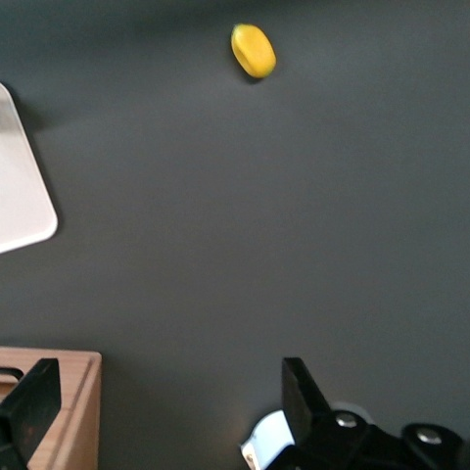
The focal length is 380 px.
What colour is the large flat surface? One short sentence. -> The surface is dark grey.
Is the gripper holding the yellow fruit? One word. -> No
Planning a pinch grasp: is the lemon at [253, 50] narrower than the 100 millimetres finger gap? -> Yep
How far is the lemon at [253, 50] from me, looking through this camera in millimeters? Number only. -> 564
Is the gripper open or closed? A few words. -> It looks open
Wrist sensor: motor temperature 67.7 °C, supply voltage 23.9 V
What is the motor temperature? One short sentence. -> The motor temperature is 67.7 °C.
